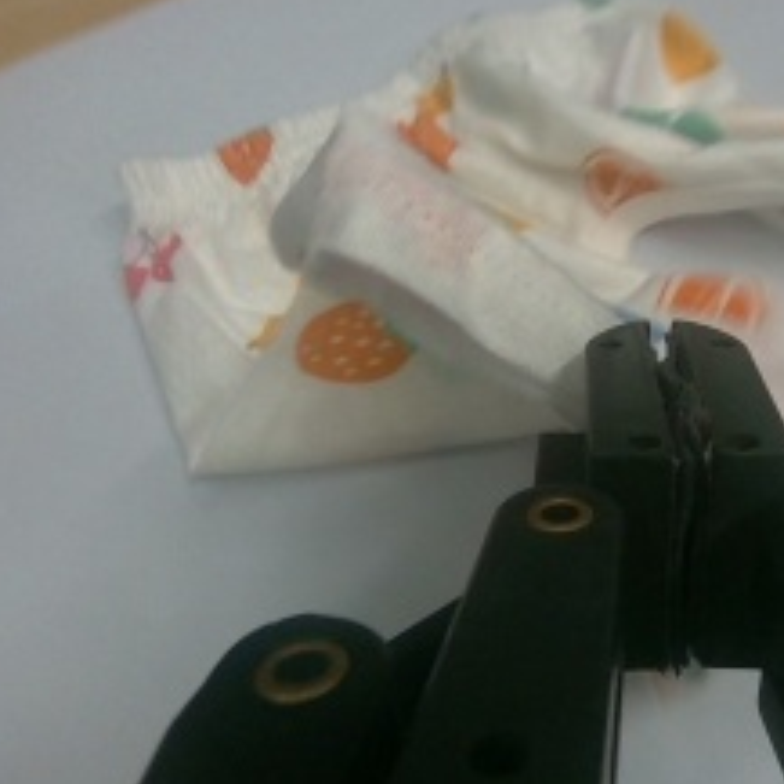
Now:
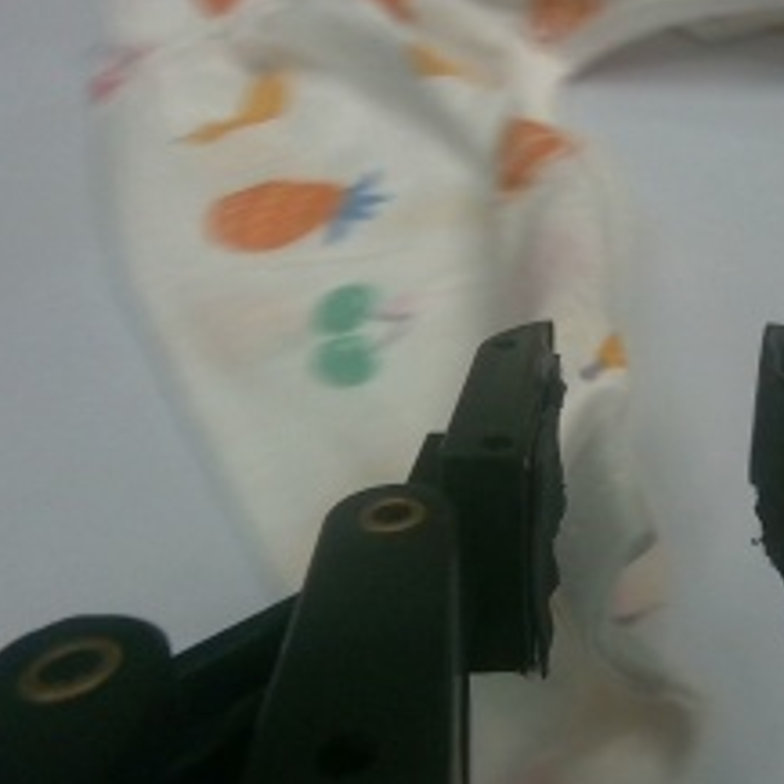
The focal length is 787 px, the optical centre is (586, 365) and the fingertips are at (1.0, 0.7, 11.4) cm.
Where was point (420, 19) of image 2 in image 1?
[469, 178]
